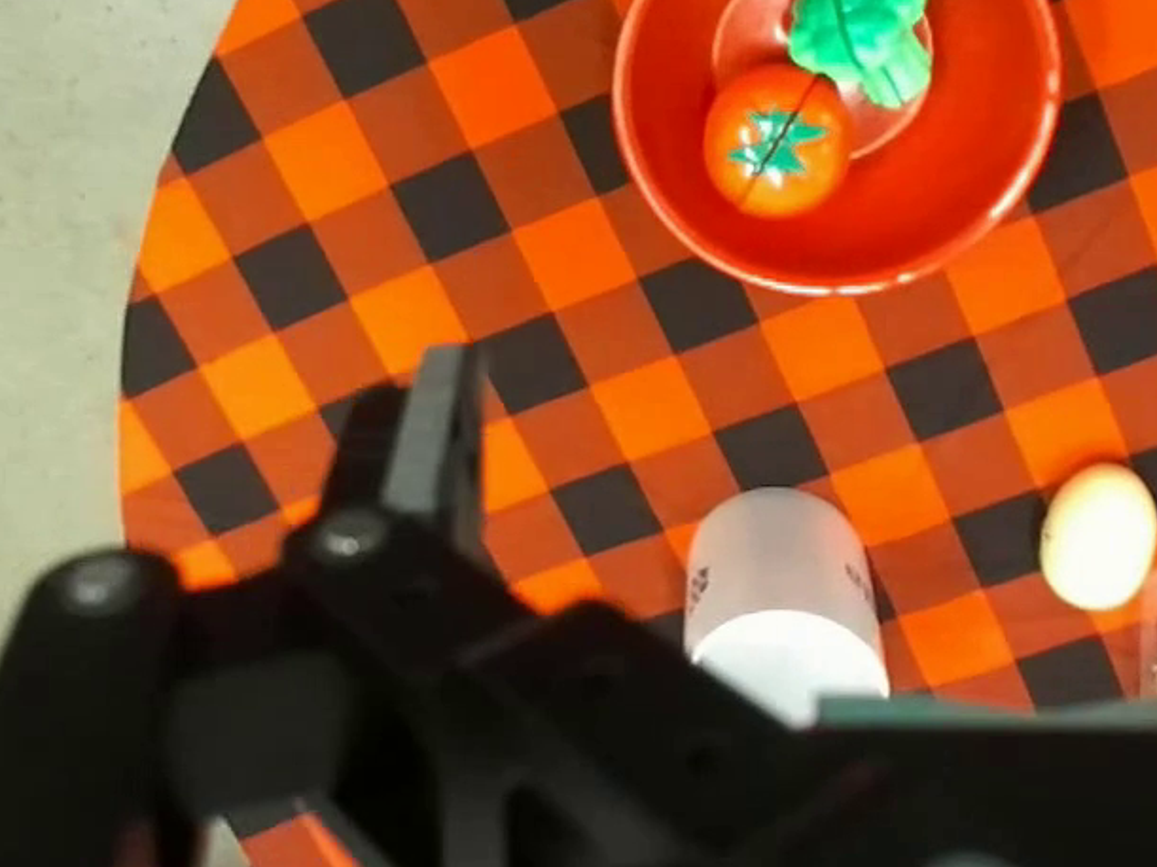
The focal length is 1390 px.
Q: In normalised coordinates running from -1 at the right edge to +1 at the left edge, is the tomato @ (775,125)'s horizontal coordinate negative or positive?
A: Negative.
Q: Want the tomato @ (775,125) farther from the image centre? Push it from which side, right or left?
A: Left.
Q: Suppose a gap were cut just big enough for the tomato @ (775,125) to drop through. Could the red bowl @ (926,195) be dropped through it?
A: No.
